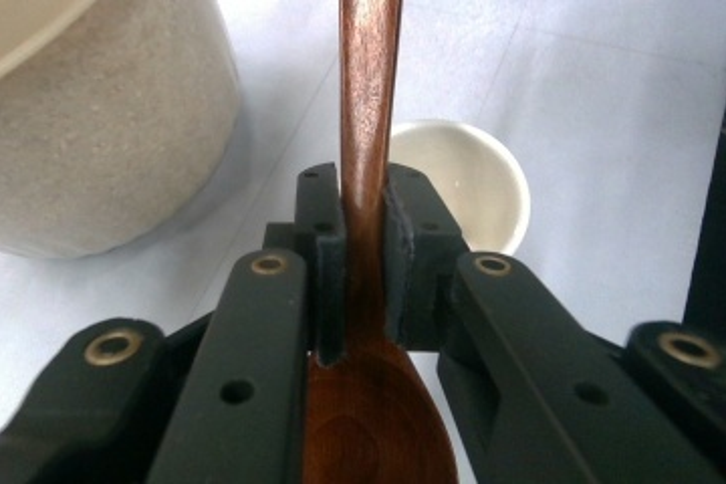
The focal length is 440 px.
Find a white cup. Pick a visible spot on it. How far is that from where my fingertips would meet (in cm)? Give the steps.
Where the fingertips would meet: at (346, 223), depth ~ 10.8 cm
White cup: at (470, 166), depth ~ 16.1 cm
Forward = object depth - fingertip depth = 16.1 - 10.8 = 5.3 cm
Right of the fingertips ~ 4.8 cm
Down from the fingertips ~ -2.3 cm
Straight-line distance = sqrt(forward**2 + right**2 + down**2) = sqrt(5.3**2 + 4.8**2 + (-2.3)**2) = 7.5 cm
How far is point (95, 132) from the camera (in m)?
0.154
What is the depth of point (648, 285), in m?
0.190
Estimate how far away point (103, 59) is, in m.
0.139
